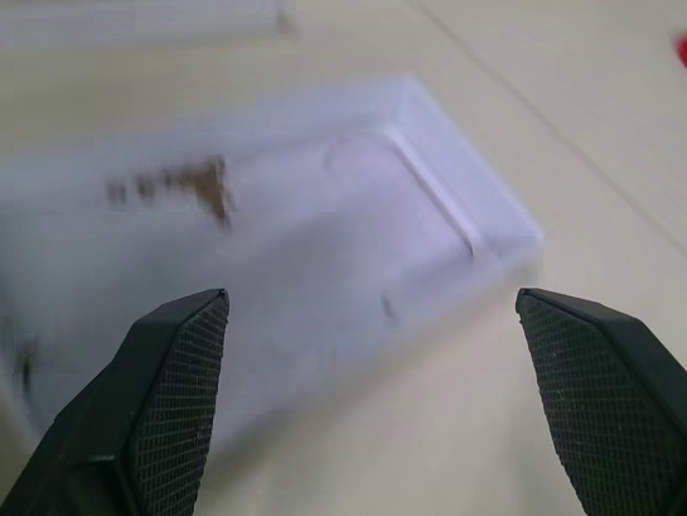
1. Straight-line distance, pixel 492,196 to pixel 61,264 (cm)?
18.9 cm
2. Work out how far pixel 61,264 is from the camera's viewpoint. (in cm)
16.1 cm
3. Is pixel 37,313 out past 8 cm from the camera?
Yes
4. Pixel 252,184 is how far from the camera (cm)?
21.1 cm
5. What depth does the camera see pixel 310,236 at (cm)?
20.8 cm
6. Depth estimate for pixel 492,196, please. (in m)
0.246 m
